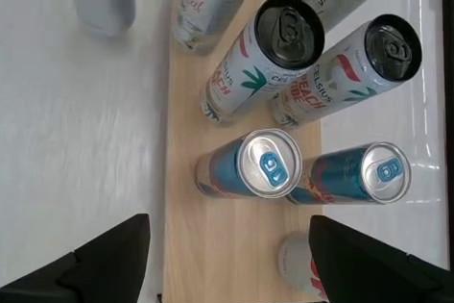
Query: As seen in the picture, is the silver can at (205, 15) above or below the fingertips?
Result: Above.
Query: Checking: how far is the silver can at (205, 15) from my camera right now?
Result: Approx. 31.3 centimetres.
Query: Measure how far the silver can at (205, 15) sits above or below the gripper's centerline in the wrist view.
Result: Up 9.6 centimetres.
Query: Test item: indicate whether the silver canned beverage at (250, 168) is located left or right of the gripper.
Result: Right.
